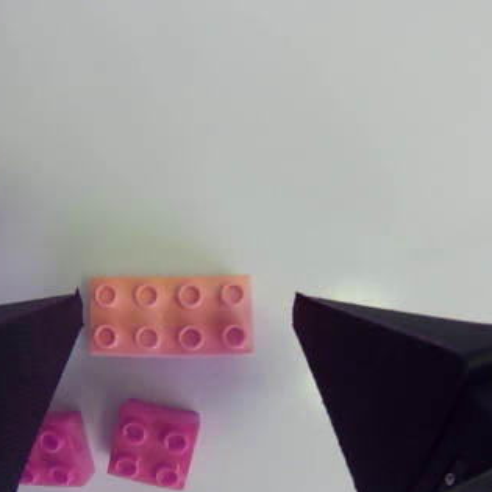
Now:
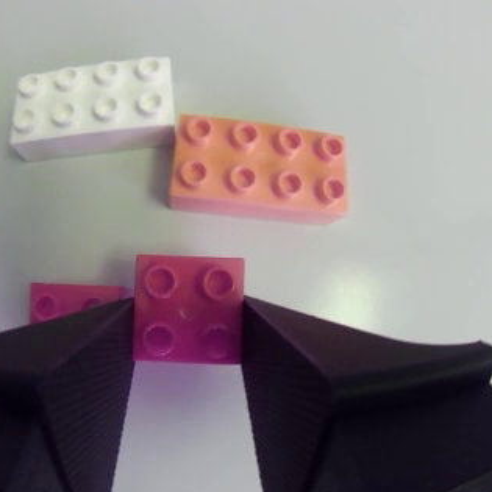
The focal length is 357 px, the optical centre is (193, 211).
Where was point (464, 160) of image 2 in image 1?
[406, 247]
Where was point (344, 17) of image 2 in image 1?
[269, 109]
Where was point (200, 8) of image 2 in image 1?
[116, 131]
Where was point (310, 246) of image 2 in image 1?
[229, 371]
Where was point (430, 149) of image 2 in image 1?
[363, 247]
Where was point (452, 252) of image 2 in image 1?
hidden
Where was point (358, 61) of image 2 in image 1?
[282, 163]
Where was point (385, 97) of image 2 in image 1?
[311, 200]
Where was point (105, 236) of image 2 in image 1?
hidden
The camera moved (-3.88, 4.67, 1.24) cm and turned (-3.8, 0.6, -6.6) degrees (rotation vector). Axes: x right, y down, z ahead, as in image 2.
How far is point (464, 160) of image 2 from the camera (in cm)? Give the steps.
In image 1: (406, 247)
Lens distortion: too large to triangulate
Estimated depth ~ 14.5 cm
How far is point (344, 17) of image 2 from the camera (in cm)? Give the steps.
In image 1: (269, 109)
Lens distortion: too large to triangulate
Estimated depth ~ 16.3 cm
